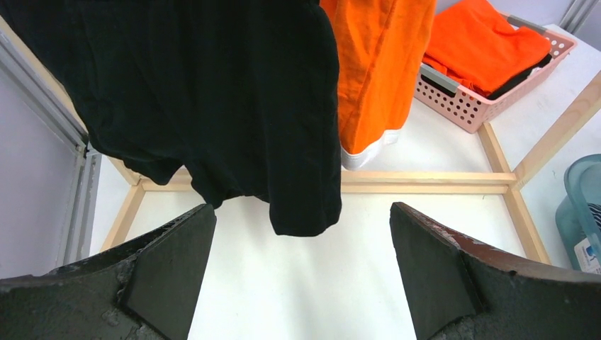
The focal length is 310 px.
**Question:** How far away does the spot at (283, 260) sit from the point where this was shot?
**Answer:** 0.428 metres.

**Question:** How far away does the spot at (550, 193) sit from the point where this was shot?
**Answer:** 0.479 metres.

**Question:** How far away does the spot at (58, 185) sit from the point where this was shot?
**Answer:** 0.533 metres.

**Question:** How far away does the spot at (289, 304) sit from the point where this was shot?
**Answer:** 0.392 metres.

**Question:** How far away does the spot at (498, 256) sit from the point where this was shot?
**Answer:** 0.081 metres.

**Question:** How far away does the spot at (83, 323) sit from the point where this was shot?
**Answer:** 0.061 metres.

